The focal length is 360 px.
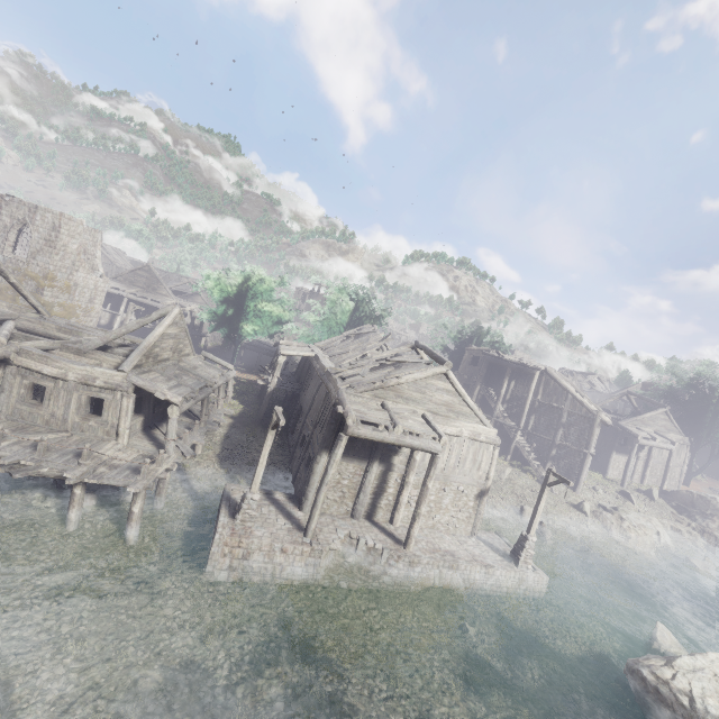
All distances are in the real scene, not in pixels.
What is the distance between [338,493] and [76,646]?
10.2 m

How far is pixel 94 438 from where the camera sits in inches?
612

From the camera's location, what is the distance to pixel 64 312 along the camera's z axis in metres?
30.0

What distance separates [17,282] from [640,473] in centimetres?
5316

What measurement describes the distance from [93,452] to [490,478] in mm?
18763

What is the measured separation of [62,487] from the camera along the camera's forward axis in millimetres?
14883

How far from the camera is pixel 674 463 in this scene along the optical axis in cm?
3759

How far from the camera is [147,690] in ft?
29.6

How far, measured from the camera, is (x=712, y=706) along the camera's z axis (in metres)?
11.4

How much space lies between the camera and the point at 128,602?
37.1 feet

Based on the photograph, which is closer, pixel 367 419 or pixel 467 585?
pixel 367 419

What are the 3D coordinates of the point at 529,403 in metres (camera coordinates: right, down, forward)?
(15.61, 4.07, 32.97)

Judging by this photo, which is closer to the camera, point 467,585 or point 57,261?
point 467,585

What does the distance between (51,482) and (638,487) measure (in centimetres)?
4479

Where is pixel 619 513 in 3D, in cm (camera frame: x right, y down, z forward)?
(1969, 1170, 2722)

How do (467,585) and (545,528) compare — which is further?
(545,528)

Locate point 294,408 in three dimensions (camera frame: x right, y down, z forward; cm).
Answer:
(-465, 352, 2588)

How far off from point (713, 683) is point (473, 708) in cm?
907

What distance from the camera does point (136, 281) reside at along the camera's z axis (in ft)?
140

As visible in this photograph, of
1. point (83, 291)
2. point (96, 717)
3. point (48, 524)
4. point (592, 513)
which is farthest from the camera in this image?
point (83, 291)

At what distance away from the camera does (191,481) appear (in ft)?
60.3

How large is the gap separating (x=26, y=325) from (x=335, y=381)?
18.5m

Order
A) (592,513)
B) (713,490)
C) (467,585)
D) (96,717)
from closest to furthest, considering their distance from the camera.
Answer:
(96,717) → (467,585) → (592,513) → (713,490)
